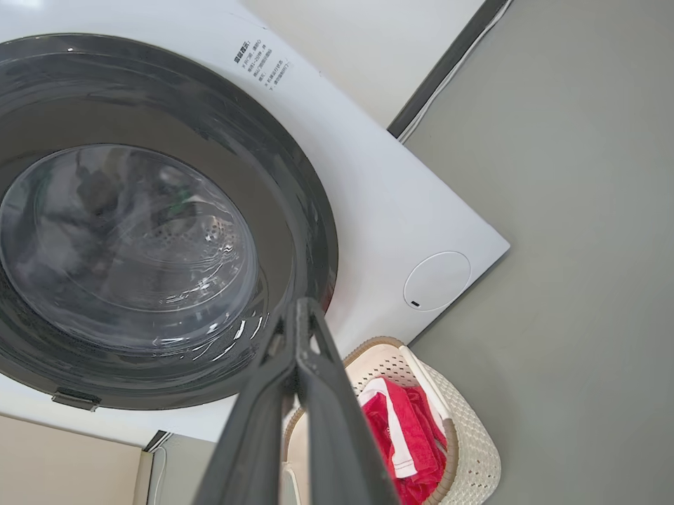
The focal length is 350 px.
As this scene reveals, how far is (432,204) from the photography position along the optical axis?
0.461m

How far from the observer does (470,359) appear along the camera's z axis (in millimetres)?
555

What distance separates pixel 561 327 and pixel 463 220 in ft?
0.617

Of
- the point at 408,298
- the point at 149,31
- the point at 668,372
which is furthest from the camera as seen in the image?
the point at 408,298

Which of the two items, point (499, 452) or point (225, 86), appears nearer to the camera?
point (225, 86)

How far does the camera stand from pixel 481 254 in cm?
53.6

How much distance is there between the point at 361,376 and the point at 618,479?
0.293 metres

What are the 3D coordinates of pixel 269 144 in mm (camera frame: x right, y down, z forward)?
(-65, -104, 326)

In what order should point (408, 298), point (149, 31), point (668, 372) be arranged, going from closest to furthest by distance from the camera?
point (149, 31) → point (668, 372) → point (408, 298)

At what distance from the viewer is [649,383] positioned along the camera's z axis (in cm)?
39.7

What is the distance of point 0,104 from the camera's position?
0.245 meters

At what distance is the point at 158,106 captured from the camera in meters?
0.280

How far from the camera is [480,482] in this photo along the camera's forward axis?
401 mm

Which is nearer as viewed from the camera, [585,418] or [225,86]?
[225,86]

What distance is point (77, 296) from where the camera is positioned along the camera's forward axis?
42.1 centimetres

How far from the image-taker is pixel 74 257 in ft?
1.310

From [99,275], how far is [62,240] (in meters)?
0.066

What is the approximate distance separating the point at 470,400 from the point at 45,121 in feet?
2.010

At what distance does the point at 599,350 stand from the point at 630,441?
0.102 m

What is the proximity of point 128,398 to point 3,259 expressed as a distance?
0.257 metres

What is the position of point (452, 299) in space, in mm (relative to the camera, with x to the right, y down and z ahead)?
(182, 75, 575)

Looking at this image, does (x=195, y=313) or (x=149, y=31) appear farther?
(x=195, y=313)

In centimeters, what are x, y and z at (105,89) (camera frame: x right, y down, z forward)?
(-19.1, -13.6, 26.0)
